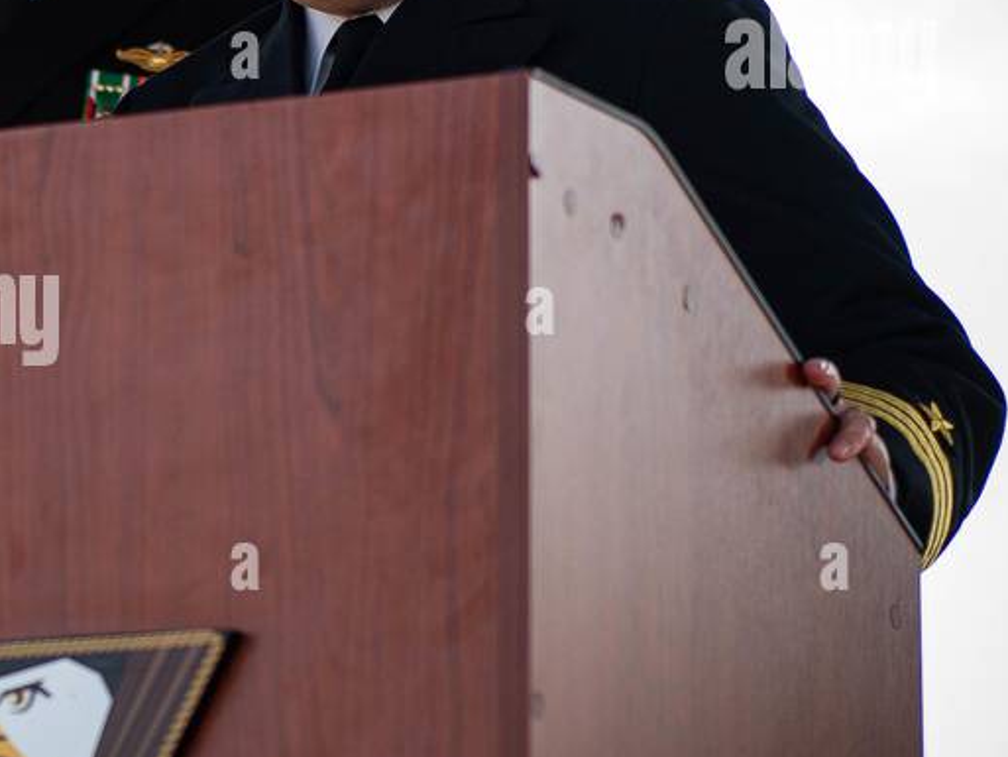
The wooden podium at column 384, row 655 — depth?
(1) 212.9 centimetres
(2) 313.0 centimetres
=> 1
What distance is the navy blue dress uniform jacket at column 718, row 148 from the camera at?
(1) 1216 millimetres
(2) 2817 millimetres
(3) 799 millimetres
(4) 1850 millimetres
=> 2
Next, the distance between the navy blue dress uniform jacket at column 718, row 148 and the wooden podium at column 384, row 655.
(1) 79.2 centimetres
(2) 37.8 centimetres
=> 1
